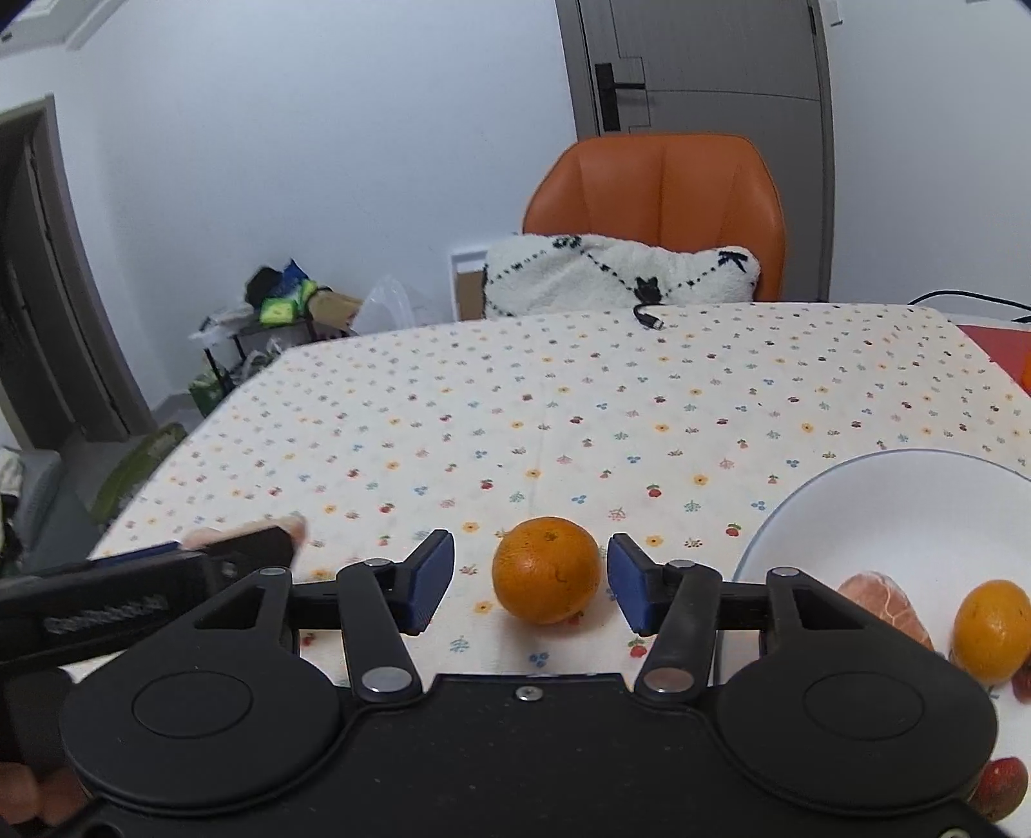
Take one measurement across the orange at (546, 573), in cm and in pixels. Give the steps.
Physical size ≈ 4.2 cm
Opposite edges: (546, 516), (546, 625)
Apparent size = 625 - 516 = 109 px
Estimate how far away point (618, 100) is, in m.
1.242
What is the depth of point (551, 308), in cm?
76.1
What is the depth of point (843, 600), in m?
0.072
